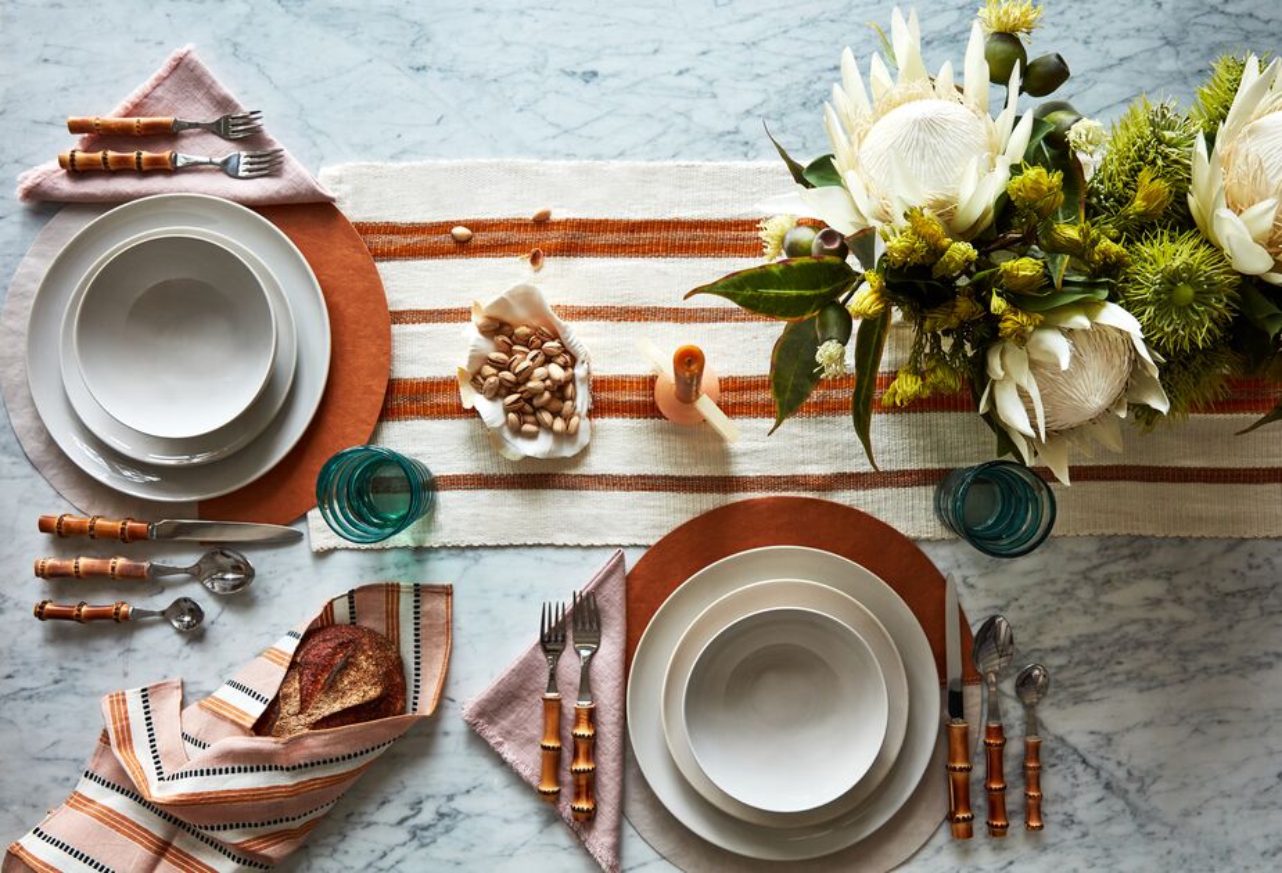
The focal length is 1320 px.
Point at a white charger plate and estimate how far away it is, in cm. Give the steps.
Position in the image: (653, 701)
Edge pixels: (653, 790), (911, 613)
Size in pixels = sqrt((911 - 653)**2 + (790 - 613)**2) = 313 px
Physical size ~ 28.1 cm
Depth = focal length * physical size / size in pixels = 1320 * 28.1 / 313 = 118.5 cm
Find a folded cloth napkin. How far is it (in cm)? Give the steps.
Position in the image: (187, 104)
Edge pixels: (18, 179), (290, 154)
Size in pixels = sqrt((290 - 18)**2 + (179 - 154)**2) = 273 px
Physical size ~ 25.3 cm
Depth = focal length * physical size / size in pixels = 1320 * 25.3 / 273 = 122.3 cm
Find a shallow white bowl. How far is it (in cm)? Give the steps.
Position in the image: (786, 710)
Edge pixels: (715, 783), (857, 633)
Size in pixels = sqrt((857 - 715)**2 + (783 - 633)**2) = 207 px
Physical size ~ 18.3 cm
Depth = focal length * physical size / size in pixels = 1320 * 18.3 / 207 = 116.7 cm
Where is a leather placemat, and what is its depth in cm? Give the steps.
Position in the image: (792, 531)
Edge pixels: (650, 548), (941, 575)
Size in pixels = sqrt((941 - 650)**2 + (575 - 548)**2) = 292 px
Physical size ~ 26.7 cm
Depth = focal length * physical size / size in pixels = 1320 * 26.7 / 292 = 120.7 cm
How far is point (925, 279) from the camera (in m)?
0.926
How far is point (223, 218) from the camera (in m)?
1.210
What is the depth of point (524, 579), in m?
1.217
